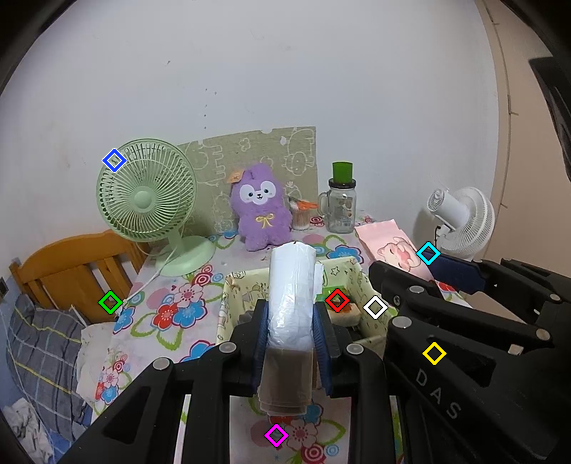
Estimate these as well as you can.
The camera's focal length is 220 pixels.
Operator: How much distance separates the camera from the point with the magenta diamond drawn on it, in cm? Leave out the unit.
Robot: 19.2
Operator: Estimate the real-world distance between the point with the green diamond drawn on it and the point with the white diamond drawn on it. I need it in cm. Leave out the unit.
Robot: 91.8
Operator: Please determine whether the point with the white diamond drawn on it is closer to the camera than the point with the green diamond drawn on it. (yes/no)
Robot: yes
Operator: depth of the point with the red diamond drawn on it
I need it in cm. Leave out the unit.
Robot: 30.2
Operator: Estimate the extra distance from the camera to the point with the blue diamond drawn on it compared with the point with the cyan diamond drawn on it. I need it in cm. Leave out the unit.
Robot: 15.2
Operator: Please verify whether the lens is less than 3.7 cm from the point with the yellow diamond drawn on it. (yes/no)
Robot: no
